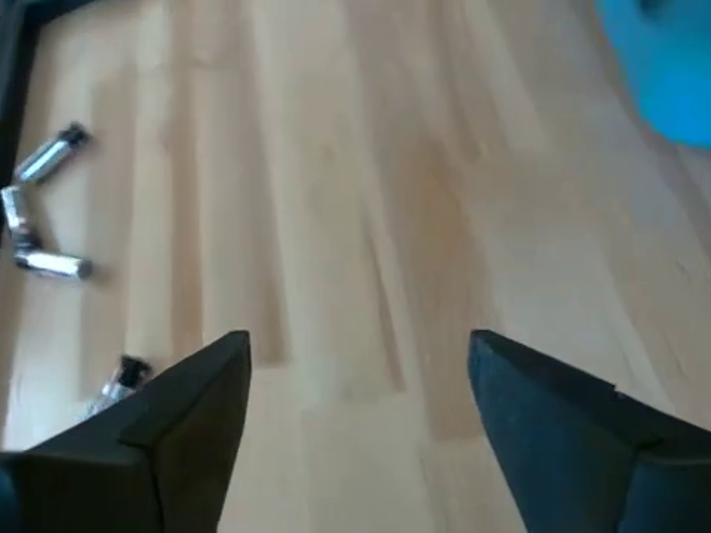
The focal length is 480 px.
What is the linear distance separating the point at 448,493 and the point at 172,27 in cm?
32.4

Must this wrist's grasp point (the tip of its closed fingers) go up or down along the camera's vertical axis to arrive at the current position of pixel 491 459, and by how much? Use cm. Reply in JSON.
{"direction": "down", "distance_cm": 4.8}

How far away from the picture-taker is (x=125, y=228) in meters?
0.257

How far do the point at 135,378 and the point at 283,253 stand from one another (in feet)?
0.293

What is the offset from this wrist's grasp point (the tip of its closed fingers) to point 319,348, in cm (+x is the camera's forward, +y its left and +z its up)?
(9.3, 1.8, -1.5)

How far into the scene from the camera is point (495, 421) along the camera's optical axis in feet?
0.313

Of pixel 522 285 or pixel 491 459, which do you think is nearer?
pixel 491 459

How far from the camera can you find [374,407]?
0.188 m

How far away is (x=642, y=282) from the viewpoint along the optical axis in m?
0.182

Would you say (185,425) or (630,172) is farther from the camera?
(630,172)

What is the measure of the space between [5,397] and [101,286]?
0.074m

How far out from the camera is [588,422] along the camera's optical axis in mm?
69

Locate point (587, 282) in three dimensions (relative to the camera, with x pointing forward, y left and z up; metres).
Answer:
(0.187, -0.087, -0.006)

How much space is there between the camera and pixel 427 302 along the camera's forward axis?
199 millimetres

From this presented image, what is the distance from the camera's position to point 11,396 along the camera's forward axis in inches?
9.18

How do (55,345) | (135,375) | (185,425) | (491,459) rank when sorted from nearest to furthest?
(185,425)
(491,459)
(135,375)
(55,345)

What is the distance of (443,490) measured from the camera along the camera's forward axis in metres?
0.171

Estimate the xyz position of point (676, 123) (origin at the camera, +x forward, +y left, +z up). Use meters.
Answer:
(0.196, -0.126, 0.056)

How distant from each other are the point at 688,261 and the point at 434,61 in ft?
0.478

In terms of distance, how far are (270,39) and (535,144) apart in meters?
0.170

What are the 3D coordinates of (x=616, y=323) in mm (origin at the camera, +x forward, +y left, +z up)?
(179, -94, -21)

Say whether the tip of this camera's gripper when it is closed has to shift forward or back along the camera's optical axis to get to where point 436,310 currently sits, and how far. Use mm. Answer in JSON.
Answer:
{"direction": "forward", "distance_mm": 87}

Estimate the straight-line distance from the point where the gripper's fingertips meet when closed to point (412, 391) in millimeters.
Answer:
84

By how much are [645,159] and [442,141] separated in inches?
3.24

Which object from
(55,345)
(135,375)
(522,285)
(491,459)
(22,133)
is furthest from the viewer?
(22,133)

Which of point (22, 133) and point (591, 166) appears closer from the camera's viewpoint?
point (591, 166)

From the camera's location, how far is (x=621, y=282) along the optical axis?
184 millimetres
